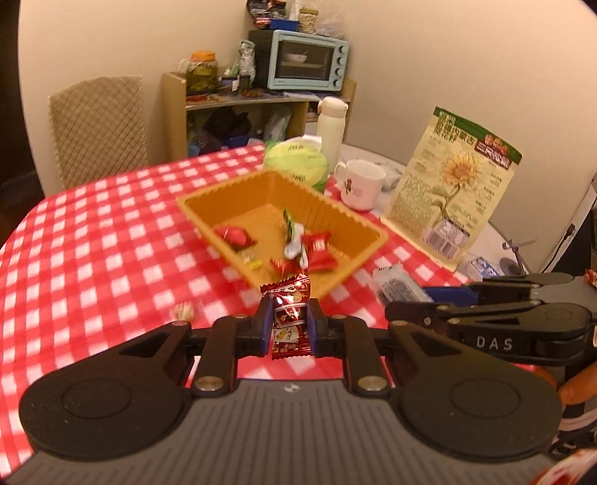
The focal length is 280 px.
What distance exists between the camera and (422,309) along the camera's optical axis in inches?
6.85

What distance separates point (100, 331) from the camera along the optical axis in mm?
285

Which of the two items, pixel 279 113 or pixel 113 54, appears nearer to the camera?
pixel 113 54

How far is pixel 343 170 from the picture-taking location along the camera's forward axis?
1.886 feet

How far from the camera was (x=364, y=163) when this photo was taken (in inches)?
22.86

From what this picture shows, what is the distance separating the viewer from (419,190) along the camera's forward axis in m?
0.492

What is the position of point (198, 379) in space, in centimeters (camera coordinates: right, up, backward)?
(-2.3, -3.6, -6.0)

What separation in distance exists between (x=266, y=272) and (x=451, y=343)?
35.0 cm

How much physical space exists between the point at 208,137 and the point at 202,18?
64.9cm

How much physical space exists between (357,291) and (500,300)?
0.246m

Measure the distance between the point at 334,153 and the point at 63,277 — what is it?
0.639 m

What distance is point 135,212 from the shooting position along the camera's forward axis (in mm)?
484

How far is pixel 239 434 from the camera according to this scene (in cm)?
4.4

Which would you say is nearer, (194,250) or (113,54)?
(194,250)

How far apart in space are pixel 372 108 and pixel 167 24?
1.118 meters

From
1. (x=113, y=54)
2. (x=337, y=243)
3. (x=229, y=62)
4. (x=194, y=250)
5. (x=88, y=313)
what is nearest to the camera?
(x=88, y=313)

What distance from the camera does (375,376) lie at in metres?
0.061

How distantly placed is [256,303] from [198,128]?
48.79 inches

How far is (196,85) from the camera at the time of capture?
109.4 centimetres

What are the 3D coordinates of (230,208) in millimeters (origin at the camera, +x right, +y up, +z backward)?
(-109, 49, -493)

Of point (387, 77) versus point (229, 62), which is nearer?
point (387, 77)

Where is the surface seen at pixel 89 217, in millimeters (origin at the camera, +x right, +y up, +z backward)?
(-406, 37, -453)

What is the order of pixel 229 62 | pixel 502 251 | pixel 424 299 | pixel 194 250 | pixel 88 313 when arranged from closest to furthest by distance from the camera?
pixel 424 299, pixel 88 313, pixel 194 250, pixel 502 251, pixel 229 62
